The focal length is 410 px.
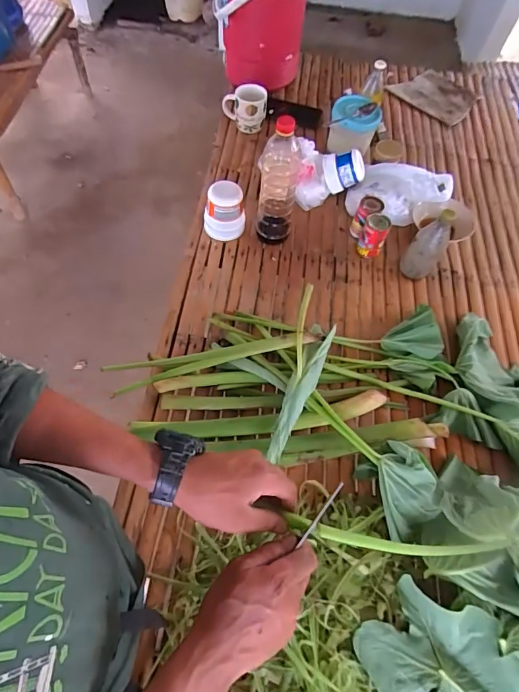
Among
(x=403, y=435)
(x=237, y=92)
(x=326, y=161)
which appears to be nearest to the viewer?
(x=403, y=435)

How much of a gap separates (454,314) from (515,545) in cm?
51.2

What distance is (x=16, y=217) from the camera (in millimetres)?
1963

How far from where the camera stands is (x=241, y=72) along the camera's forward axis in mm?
1219

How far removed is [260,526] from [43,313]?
174.7cm

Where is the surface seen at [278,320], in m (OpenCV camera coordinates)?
(0.039, -0.052, 0.869)

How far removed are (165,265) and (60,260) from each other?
0.516 m

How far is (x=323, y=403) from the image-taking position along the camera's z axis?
72.7cm

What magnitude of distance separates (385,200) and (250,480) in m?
0.755

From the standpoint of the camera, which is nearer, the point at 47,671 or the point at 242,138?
the point at 47,671

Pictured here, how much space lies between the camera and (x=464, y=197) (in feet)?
3.416

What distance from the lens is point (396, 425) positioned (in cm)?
71.4

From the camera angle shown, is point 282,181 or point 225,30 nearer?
point 282,181

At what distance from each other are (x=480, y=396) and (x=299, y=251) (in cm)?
47.6

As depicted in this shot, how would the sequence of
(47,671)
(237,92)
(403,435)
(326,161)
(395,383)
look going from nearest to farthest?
1. (47,671)
2. (403,435)
3. (395,383)
4. (326,161)
5. (237,92)

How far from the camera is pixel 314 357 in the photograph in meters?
0.747

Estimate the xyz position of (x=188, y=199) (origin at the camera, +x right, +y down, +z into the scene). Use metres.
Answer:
(-0.334, -0.685, 1.934)

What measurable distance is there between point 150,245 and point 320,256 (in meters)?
1.172

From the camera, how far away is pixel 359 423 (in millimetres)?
742

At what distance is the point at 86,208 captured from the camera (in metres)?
1.954

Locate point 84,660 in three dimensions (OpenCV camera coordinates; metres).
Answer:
(-0.143, 0.257, 0.333)

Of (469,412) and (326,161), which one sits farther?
(326,161)

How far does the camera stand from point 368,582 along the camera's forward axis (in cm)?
60.3
